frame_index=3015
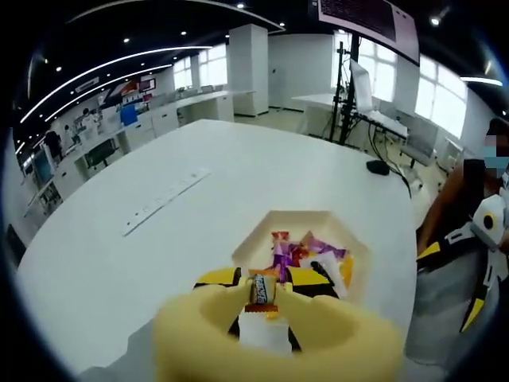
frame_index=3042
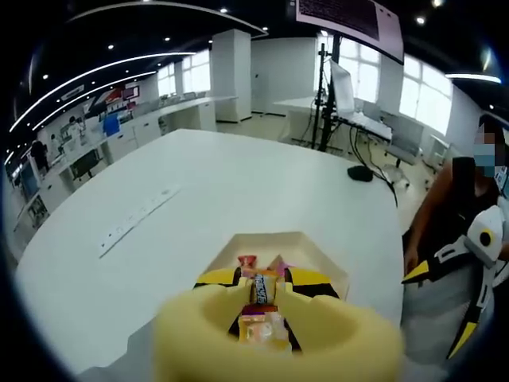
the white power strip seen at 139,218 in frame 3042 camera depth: 12.9 in.
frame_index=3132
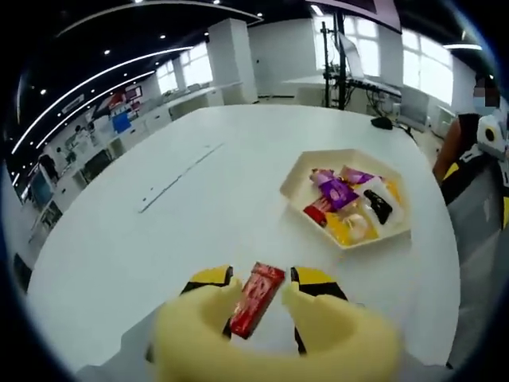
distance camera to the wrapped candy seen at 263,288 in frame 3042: 4.4 in.
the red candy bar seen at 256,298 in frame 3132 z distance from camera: 5.5 in.
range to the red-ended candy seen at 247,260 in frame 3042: 9.6 in.
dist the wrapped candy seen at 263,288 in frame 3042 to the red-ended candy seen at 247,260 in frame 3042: 5.4 in.
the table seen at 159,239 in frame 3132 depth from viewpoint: 8.7 in.
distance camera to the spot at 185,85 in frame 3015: 190.5 in.
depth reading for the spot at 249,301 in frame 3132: 5.4 in.
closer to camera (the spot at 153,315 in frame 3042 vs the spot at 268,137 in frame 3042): The spot at 153,315 in frame 3042.
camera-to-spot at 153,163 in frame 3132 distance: 17.2 in.
